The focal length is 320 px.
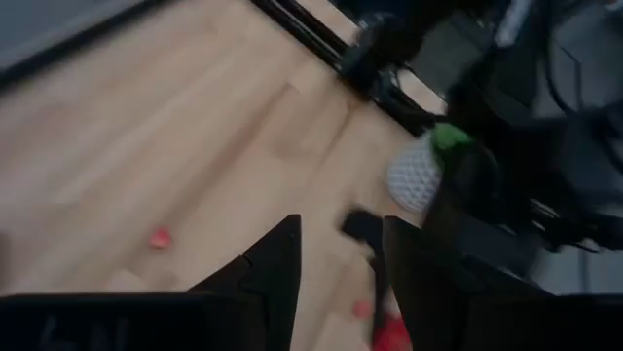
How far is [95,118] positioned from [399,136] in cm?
56.6

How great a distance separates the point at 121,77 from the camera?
18.74 inches

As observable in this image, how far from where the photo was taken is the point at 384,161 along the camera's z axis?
2.147 ft

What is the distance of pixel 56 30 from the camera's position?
0.451 meters

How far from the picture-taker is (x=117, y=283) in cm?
37.4

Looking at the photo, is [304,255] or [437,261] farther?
[304,255]

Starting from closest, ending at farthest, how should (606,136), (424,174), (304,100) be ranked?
(606,136)
(424,174)
(304,100)

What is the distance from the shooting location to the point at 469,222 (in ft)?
0.814

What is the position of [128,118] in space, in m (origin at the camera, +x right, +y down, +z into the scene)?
(-0.270, -0.087, 0.457)

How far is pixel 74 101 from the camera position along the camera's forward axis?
0.433 m

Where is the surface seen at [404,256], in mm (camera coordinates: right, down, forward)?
(25, 22, 87)

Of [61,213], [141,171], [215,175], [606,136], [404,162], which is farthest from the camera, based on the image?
[404,162]

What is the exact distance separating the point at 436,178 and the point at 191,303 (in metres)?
0.531

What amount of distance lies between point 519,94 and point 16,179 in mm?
569

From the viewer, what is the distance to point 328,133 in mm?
618

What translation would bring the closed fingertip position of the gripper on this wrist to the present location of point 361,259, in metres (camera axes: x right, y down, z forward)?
(0.072, 0.120, 0.427)

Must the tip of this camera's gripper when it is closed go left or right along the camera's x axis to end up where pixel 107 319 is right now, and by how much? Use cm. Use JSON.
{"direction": "left", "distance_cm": 3.3}

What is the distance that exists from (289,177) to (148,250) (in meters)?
0.237

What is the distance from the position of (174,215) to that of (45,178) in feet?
0.511

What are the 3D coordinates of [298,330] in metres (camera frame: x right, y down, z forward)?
(-0.022, 0.215, 0.445)

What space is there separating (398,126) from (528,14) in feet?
1.353

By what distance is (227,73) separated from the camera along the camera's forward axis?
22.31 inches

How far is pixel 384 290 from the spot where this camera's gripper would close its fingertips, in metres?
0.213

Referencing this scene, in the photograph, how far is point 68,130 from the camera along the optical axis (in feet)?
1.362

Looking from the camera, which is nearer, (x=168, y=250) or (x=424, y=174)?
(x=168, y=250)

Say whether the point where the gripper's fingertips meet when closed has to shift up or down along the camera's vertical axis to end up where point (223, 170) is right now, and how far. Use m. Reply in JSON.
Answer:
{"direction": "up", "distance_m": 0.032}

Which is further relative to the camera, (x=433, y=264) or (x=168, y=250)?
(x=168, y=250)
